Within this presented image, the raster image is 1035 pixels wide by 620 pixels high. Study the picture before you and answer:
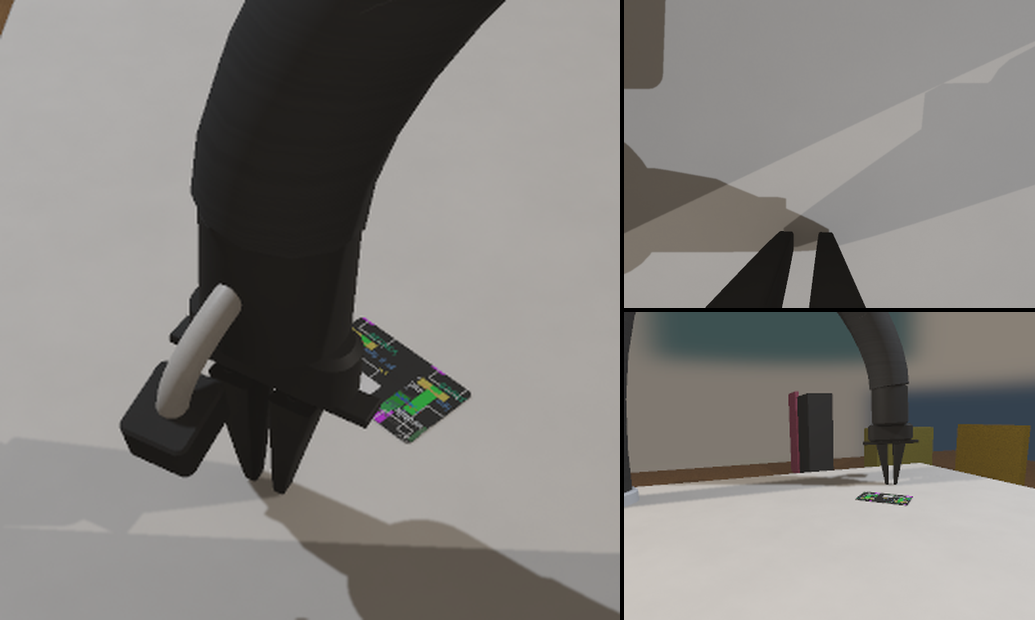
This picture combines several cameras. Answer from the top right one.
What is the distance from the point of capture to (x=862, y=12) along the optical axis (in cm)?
8.7

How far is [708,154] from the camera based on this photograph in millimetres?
98

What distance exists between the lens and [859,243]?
0.110 m

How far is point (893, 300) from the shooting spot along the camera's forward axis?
0.388 feet

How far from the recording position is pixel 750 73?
3.59 inches

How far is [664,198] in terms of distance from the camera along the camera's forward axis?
4.04 inches

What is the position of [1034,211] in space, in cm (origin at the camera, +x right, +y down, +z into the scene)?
(8.8, 2.5, 10.8)

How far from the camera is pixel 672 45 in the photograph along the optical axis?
88 millimetres

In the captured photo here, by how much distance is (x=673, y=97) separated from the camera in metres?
0.093

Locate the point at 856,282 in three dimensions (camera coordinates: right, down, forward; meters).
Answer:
(0.013, 0.059, 0.115)

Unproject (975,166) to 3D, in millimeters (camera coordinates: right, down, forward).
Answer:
(59, 5, 102)

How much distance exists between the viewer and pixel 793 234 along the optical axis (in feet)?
0.347
